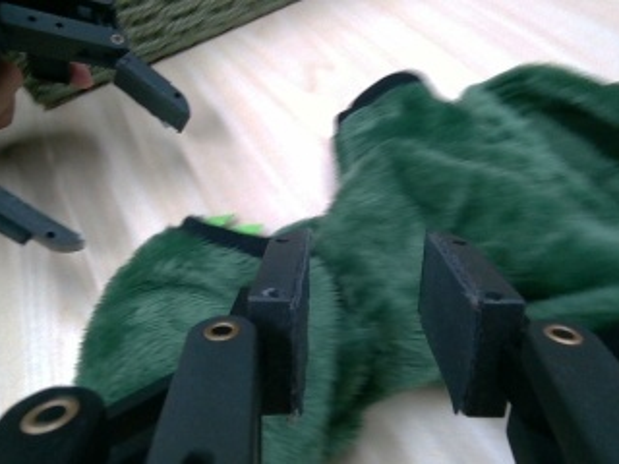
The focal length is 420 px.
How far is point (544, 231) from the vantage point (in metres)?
0.13

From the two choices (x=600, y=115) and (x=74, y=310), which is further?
(x=74, y=310)

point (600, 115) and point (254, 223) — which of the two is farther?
point (254, 223)

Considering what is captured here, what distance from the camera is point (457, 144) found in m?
0.17

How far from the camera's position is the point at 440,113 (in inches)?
6.83

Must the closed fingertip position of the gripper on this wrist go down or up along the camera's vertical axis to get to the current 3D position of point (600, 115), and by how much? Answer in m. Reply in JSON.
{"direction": "up", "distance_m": 0.053}

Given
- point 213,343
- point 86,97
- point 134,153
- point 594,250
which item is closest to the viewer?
point 213,343

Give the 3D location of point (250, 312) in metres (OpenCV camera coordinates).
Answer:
(-0.009, 0.013, 0.068)

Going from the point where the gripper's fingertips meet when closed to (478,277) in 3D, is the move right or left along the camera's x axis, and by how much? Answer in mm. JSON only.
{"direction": "right", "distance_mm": 19}

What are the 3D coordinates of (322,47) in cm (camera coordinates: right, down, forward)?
(0.9, -12.3, 27.9)

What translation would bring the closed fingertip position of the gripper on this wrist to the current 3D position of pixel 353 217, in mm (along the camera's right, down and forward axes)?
(3, -12, 42)

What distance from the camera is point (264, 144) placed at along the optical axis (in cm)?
23.8

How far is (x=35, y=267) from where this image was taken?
8.69 inches

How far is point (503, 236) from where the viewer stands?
13.7 centimetres

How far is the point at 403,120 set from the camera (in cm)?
17.8

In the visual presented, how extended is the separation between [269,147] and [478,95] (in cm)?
11.1

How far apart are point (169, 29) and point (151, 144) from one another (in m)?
0.09

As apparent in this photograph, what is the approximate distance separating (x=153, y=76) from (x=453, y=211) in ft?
0.53

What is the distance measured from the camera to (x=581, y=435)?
0.155 ft

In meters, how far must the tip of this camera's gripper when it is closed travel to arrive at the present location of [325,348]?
0.03

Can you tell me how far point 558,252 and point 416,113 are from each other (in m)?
0.08

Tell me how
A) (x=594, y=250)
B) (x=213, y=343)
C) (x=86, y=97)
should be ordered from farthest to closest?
1. (x=86, y=97)
2. (x=594, y=250)
3. (x=213, y=343)

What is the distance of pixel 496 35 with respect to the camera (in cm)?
25.4

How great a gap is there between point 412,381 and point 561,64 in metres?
0.20

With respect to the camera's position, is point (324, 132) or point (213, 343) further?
point (324, 132)

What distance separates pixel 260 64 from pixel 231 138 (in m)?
0.07

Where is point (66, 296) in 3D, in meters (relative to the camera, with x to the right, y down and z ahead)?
(-0.117, 0.031, 0.206)
